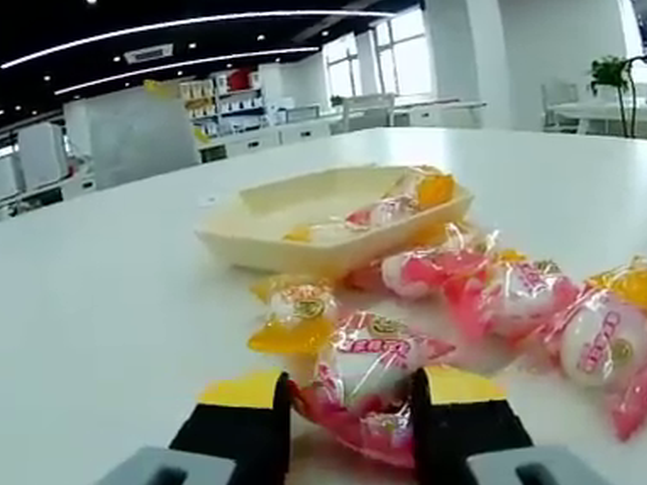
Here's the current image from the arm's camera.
### How long would a straight line from the marshmallows at (510, 309) to point (620, 4) be?
Approximately 4.87 m.

### Please compare point (458, 100) and the marshmallows at (510, 309) and say which is nearer to the camera.
The marshmallows at (510, 309).

### I'd like the distance from the camera to point (215, 119).
Approximately 5.49 m.

